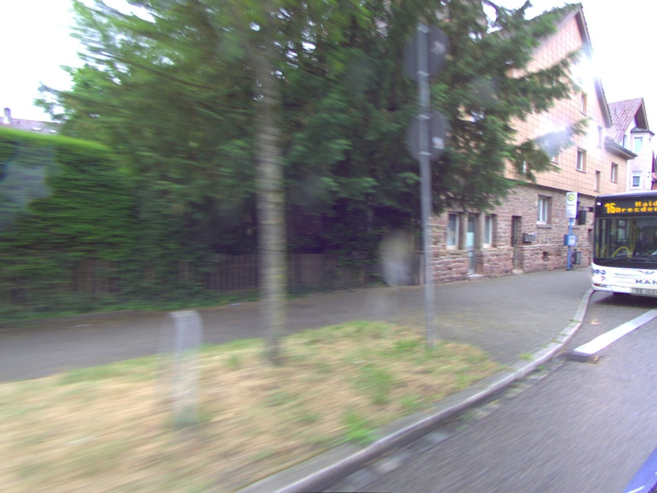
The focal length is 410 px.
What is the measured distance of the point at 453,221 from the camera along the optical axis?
506 inches

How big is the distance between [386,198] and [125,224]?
15.3ft

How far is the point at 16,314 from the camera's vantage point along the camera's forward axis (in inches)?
216

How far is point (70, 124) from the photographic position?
711cm

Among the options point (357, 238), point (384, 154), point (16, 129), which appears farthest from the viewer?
point (357, 238)

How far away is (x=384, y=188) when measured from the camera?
711cm

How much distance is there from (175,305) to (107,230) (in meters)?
1.49

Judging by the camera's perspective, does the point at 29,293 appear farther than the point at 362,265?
No

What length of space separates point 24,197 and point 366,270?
22.0 ft

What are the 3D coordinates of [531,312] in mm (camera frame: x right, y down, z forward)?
(4074, 1262, 7999)

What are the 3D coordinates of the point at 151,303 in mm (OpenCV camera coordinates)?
(-2746, 851, 6491)

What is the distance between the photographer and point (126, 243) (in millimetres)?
6199

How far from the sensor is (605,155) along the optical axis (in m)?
21.9

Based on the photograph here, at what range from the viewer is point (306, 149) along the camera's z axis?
19.6 ft

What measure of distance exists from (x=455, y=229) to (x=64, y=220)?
10659mm

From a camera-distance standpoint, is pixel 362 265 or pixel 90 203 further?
pixel 362 265

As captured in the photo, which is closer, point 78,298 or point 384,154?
point 78,298

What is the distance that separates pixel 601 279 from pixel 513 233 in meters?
6.75

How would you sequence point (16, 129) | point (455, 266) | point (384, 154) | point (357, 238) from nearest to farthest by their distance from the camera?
point (16, 129)
point (384, 154)
point (357, 238)
point (455, 266)

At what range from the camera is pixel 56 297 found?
5733mm

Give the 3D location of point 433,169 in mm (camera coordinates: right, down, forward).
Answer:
(2120, -1477, 8068)

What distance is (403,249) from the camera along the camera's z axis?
39.5 feet

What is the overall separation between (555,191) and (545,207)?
81 centimetres
